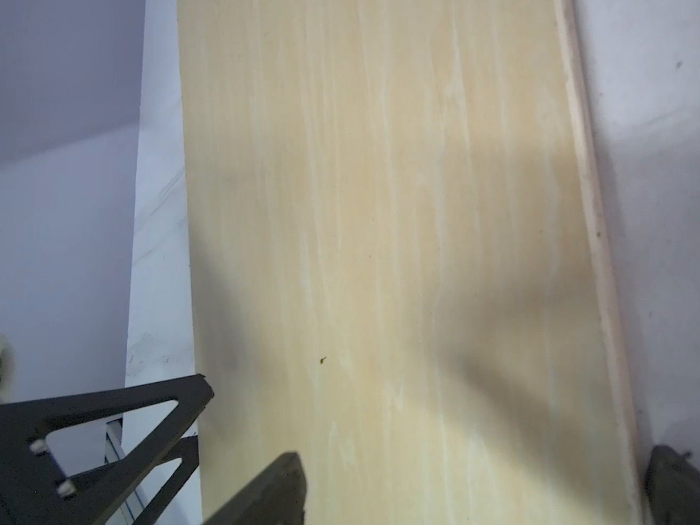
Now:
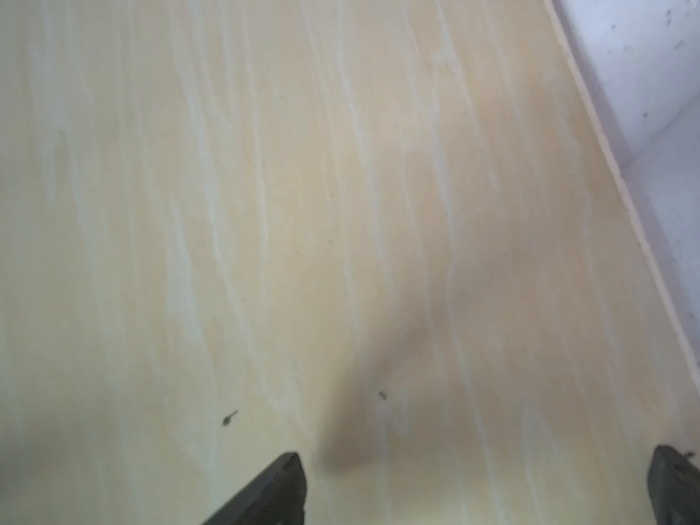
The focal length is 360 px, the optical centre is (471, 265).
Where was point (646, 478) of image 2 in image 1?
moved
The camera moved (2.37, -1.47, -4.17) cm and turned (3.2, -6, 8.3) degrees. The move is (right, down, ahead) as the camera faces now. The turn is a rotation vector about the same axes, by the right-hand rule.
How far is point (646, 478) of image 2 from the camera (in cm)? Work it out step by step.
Same point in image 1: it moved, so can't triangulate
Depth by eye ≈ 10.0 cm
